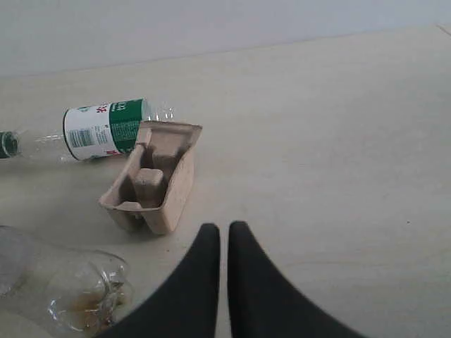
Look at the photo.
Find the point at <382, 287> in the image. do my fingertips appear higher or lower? higher
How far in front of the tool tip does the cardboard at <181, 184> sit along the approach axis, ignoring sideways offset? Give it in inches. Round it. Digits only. 8
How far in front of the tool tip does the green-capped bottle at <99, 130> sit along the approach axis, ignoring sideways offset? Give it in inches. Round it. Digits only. 11
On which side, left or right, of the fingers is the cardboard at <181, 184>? left
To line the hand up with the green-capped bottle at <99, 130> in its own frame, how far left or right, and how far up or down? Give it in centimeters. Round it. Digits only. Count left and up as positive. +14, -4
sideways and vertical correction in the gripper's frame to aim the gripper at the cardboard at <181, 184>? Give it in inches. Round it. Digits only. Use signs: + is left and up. +2, -3
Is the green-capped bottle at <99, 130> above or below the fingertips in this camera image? above
